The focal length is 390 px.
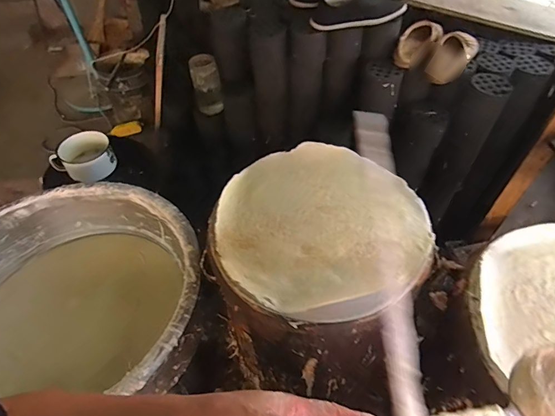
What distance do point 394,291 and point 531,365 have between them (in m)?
0.213

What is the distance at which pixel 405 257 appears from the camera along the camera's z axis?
61.8cm

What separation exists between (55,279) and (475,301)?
92.8cm

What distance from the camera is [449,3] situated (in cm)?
118.7

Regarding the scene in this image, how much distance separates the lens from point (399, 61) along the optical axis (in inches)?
41.08

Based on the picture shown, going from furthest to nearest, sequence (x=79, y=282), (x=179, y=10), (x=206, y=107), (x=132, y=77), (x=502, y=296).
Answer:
(x=132, y=77), (x=179, y=10), (x=206, y=107), (x=79, y=282), (x=502, y=296)

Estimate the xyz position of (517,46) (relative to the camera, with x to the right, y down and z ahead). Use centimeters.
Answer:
(68.4, -45.9, 110.9)

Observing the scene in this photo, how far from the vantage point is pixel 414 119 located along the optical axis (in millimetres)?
1079

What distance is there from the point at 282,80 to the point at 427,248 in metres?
0.700

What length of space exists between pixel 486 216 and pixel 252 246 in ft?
3.398

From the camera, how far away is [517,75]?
1.018m

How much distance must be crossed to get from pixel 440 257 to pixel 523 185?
707 mm

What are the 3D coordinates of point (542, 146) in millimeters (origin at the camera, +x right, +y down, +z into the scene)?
(750, -174, 1102)

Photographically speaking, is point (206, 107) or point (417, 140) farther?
point (206, 107)

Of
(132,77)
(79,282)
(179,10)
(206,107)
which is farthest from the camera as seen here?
(132,77)

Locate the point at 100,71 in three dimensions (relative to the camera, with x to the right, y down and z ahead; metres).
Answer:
(-0.903, -0.697, 1.969)

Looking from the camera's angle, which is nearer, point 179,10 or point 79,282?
point 79,282

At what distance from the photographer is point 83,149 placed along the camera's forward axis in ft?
3.746

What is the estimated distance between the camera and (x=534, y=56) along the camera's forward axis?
1071mm

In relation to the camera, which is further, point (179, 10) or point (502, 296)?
point (179, 10)

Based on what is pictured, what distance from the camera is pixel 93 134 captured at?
3.729 ft

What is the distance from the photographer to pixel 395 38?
1055 millimetres

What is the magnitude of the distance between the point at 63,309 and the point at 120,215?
258mm
